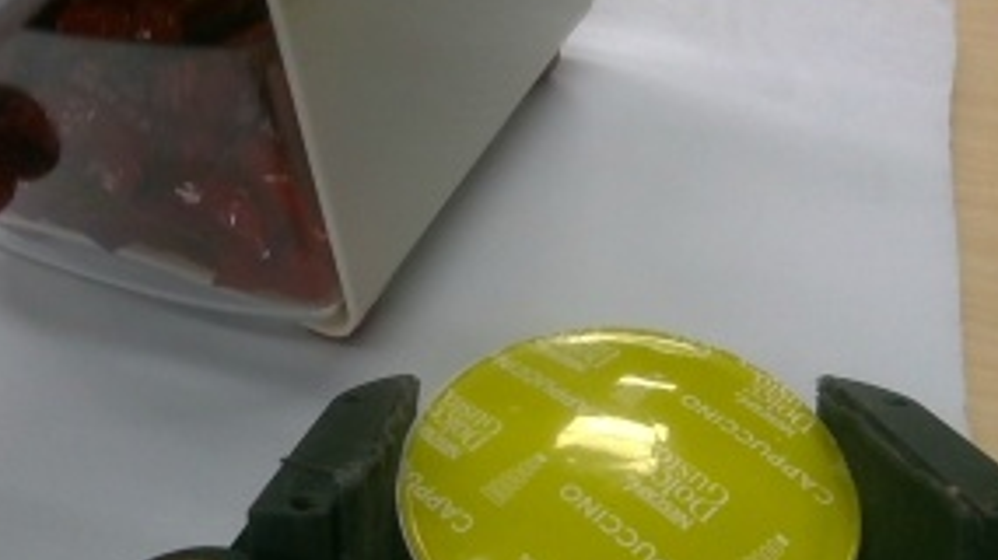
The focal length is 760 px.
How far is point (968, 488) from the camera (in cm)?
7.3
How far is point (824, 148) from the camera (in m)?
0.235
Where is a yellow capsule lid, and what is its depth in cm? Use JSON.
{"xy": [625, 491], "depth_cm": 8.6}
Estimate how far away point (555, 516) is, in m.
0.084
